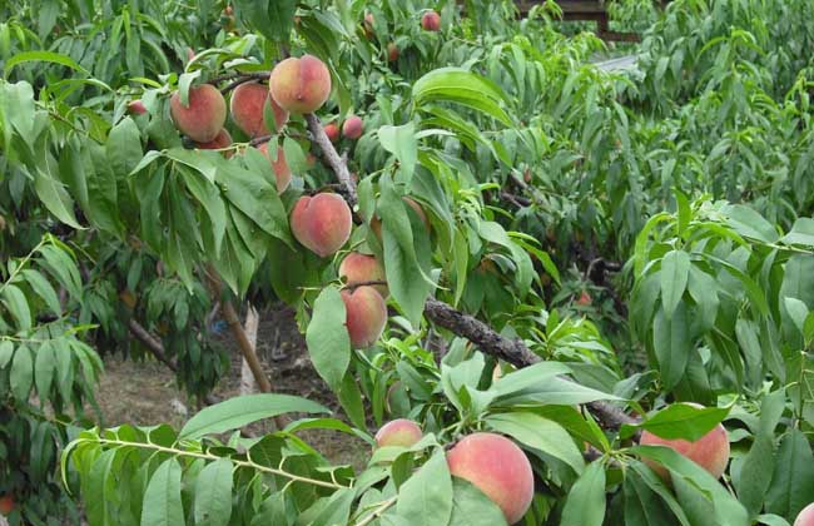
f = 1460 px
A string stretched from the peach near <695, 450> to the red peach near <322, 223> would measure 0.5 m.
